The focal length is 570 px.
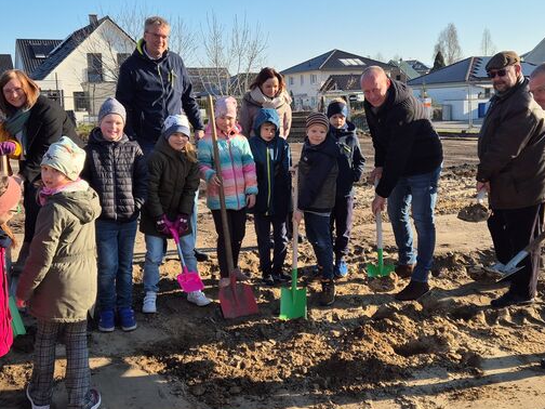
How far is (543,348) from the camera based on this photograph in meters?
4.19

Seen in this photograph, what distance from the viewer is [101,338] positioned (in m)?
4.33

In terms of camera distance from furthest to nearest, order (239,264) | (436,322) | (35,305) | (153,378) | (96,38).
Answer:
(96,38)
(239,264)
(436,322)
(153,378)
(35,305)

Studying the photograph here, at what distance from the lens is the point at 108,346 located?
13.9 ft

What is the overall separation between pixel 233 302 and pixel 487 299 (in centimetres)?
228

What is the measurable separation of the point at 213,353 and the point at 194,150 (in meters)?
1.70

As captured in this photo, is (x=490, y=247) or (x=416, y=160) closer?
(x=416, y=160)

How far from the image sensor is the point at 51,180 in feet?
10.6

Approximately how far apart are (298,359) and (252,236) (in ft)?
10.9

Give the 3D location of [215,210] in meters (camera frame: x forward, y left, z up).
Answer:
(5.00, 0.49, -0.05)

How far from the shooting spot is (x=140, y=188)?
4.41m

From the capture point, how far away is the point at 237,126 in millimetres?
5165

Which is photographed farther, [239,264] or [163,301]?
[239,264]

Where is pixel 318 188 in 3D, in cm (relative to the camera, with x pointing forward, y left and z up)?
(487, -39, 13)

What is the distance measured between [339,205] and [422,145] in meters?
1.00

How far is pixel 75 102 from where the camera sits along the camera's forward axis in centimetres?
3327

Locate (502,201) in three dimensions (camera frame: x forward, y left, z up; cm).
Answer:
(477, -193, 2)

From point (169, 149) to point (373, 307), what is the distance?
218cm

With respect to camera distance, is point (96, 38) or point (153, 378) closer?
point (153, 378)

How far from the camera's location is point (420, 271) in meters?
4.99

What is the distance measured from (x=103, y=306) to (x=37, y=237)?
1.48 meters

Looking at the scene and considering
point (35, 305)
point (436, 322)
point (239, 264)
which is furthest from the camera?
point (239, 264)

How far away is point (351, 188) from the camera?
18.0 ft
